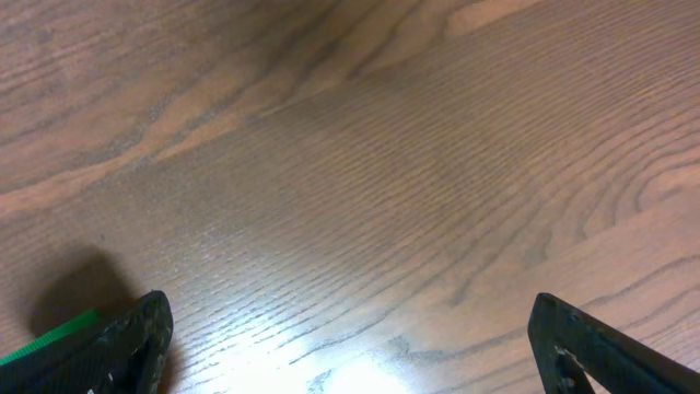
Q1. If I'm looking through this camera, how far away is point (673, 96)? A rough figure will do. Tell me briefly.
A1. The camera is separated from point (673, 96) by 0.28 m.

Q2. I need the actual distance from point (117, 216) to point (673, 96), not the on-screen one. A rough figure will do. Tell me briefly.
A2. The real-world distance between point (117, 216) and point (673, 96) is approximately 0.42 m.

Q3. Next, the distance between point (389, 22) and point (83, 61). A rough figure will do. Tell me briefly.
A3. The straight-line distance between point (389, 22) and point (83, 61) is 0.21 m.

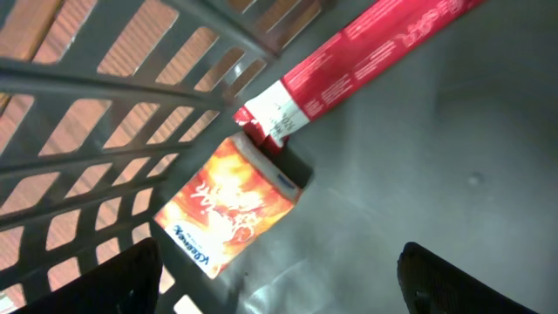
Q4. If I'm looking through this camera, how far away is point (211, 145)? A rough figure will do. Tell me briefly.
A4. The camera is separated from point (211, 145) by 0.17 m.

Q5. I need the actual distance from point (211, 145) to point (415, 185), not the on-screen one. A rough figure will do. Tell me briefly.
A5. The real-world distance between point (211, 145) and point (415, 185) is approximately 0.12 m.

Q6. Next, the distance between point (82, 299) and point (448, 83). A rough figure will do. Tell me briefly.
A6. The straight-line distance between point (82, 299) and point (448, 83) is 0.16 m.

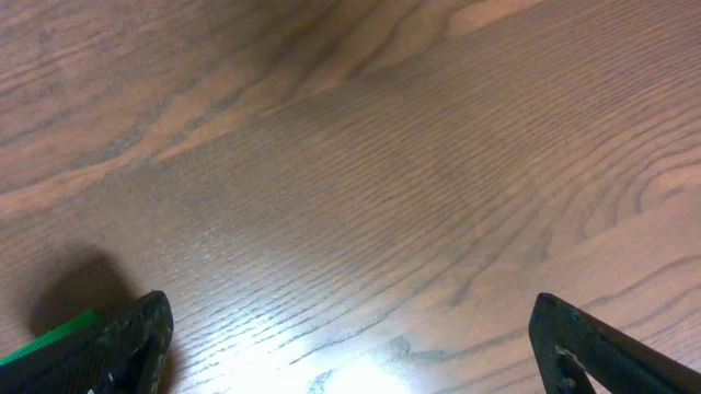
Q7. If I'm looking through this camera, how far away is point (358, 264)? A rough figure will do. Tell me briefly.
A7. The camera is separated from point (358, 264) by 0.25 m.

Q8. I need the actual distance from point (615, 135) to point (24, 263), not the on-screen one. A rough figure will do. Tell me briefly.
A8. The real-world distance between point (615, 135) and point (24, 263) is approximately 0.43 m.

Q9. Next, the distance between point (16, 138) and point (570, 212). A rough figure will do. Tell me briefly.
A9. The straight-line distance between point (16, 138) and point (570, 212) is 0.39 m.

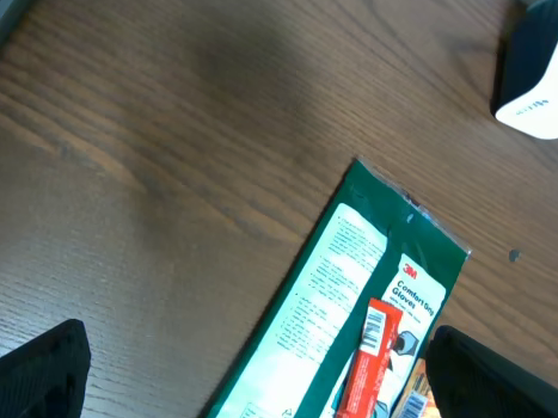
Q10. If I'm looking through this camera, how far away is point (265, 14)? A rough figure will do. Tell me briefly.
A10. The camera is separated from point (265, 14) by 0.31 m.

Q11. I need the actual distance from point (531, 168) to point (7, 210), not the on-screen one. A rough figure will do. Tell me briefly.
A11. The real-world distance between point (531, 168) and point (7, 210) is approximately 0.47 m.

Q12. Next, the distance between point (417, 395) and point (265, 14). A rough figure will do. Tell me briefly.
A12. The straight-line distance between point (417, 395) and point (265, 14) is 0.33 m.

